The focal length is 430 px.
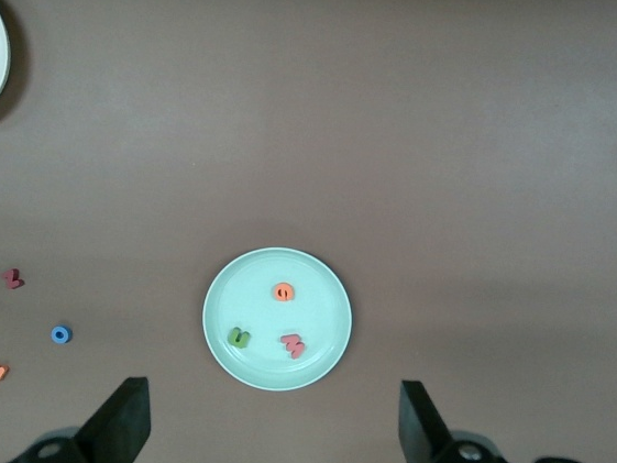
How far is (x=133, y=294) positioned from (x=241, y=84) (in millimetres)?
324

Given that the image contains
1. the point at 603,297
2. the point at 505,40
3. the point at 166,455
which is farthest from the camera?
the point at 166,455

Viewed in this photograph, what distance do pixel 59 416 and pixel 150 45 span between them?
54.5 cm

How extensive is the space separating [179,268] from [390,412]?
36.0cm

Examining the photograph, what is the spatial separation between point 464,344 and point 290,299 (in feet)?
0.81

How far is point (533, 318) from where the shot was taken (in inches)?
22.74

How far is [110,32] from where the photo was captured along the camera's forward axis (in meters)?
0.55

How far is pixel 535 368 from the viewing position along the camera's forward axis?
0.59 m

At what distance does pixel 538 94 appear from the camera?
0.54 meters

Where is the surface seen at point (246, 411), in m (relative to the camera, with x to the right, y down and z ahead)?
(-0.089, 0.260, 0.609)

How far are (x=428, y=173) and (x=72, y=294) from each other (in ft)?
1.71

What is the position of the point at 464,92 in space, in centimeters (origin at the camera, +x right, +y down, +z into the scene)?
(20.0, -17.8, 54.5)

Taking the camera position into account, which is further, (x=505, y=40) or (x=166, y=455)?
(x=166, y=455)

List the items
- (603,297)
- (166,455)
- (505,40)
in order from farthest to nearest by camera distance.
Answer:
(166,455) → (603,297) → (505,40)

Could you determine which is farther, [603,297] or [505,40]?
[603,297]

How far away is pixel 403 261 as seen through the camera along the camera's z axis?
0.57 m

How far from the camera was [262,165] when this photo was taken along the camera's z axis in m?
0.56

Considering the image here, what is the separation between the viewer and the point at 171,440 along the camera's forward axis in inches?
24.38

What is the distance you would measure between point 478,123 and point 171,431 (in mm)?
609

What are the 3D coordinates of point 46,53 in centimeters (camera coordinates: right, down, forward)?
(-34.6, -23.6, 55.7)

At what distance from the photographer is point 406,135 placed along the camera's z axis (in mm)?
554

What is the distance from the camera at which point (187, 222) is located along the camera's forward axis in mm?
579
